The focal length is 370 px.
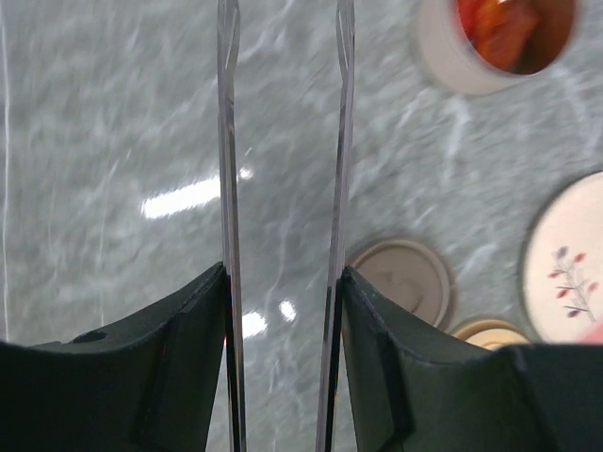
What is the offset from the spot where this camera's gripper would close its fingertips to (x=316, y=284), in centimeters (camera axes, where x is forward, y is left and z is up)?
(19.4, -2.1, -3.5)

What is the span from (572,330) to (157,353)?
1.466ft

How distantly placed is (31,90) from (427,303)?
0.39m

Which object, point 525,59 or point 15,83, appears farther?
point 525,59

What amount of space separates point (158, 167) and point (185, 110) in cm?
5.3

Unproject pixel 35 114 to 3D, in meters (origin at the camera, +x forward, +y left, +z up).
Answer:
(0.294, 0.214, 0.092)

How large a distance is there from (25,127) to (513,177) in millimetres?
440

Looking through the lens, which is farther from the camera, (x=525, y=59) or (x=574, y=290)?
(x=574, y=290)

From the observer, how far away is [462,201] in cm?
35.7

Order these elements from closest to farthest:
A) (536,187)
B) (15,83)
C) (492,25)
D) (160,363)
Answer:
1. (160,363)
2. (15,83)
3. (492,25)
4. (536,187)

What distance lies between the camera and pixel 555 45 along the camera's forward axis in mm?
296

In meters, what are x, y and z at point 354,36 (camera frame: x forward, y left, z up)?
(0.326, -0.048, 0.171)

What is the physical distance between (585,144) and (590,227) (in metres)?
0.09

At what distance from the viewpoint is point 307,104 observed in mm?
326

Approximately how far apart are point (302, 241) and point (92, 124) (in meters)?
0.20

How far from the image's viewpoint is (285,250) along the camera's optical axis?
1.101ft

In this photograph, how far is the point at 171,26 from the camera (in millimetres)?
302

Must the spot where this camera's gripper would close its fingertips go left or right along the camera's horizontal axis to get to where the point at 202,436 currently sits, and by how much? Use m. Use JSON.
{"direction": "left", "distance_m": 0.023}

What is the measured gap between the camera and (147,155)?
31.0cm

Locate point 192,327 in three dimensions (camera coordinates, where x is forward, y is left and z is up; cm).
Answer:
(9.6, 2.8, -2.6)

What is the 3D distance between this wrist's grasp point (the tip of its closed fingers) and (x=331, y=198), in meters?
0.20

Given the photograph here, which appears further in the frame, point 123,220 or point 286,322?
point 286,322

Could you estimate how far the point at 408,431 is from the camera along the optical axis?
6.3 centimetres

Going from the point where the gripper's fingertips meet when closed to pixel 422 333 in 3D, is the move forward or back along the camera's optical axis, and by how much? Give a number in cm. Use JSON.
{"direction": "back", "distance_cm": 6.8}

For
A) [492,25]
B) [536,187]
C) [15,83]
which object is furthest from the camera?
[536,187]

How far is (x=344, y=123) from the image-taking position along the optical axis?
0.33m

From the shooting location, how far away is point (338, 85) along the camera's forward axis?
0.33m
